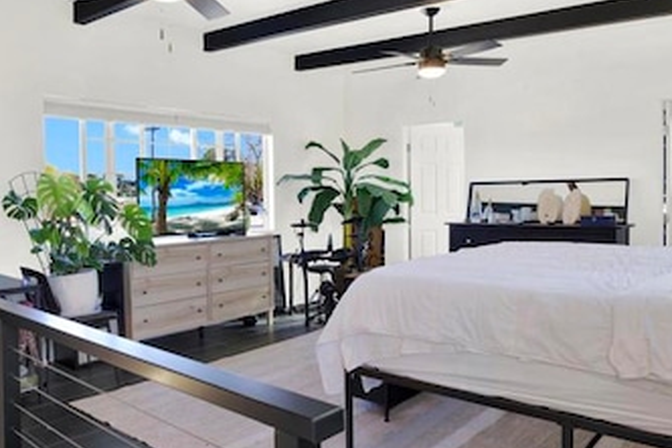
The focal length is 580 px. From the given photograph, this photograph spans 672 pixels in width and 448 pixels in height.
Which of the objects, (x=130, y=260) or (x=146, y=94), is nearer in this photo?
(x=130, y=260)

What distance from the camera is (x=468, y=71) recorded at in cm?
613

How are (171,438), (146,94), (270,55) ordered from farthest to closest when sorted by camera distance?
(270,55) > (146,94) > (171,438)

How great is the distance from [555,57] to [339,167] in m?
2.56

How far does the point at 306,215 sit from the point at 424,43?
2285 millimetres

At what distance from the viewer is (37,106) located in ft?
14.1

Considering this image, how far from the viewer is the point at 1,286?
131 inches

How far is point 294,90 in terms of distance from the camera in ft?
21.2

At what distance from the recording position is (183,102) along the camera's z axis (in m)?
5.31

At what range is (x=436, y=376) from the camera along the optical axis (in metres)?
2.54

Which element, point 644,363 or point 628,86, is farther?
point 628,86

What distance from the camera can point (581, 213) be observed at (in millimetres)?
5273

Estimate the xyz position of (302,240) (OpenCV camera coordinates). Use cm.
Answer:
(-37, 17, 619)

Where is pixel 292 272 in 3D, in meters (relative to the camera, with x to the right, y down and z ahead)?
(-0.48, 0.53, 6.24)

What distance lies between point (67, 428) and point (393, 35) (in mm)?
4422

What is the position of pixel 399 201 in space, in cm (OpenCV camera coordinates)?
(66, -23, 604)

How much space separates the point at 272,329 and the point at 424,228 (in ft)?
7.38

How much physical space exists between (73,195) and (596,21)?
420 centimetres

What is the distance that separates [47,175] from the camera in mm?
3940

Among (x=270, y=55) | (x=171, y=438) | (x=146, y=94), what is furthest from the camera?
(x=270, y=55)

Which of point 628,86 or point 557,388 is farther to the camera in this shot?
point 628,86

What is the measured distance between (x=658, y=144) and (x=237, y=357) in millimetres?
4037

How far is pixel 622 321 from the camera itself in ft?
6.76
